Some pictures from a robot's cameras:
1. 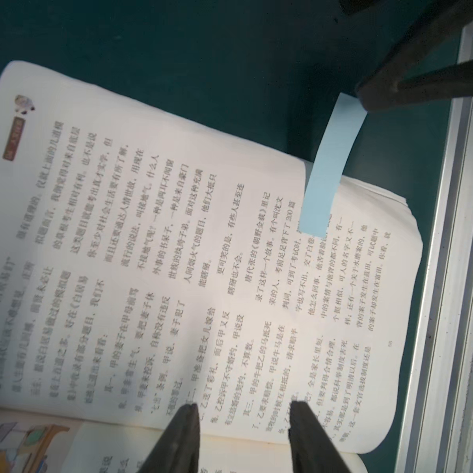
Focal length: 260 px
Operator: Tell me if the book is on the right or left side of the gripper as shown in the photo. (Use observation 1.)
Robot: left
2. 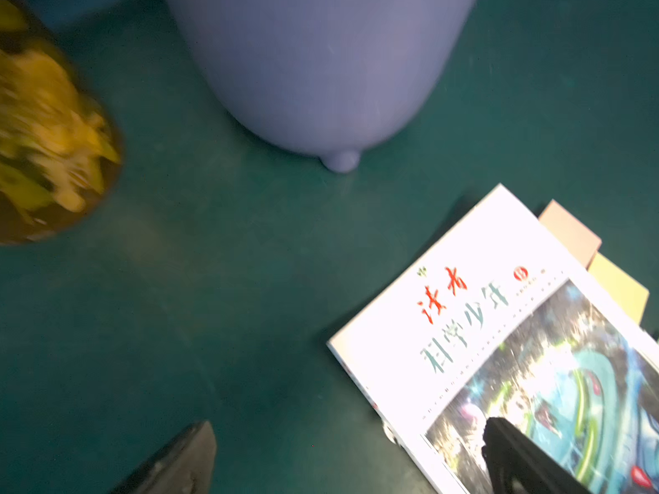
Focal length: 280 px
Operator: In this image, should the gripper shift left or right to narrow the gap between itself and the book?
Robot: right
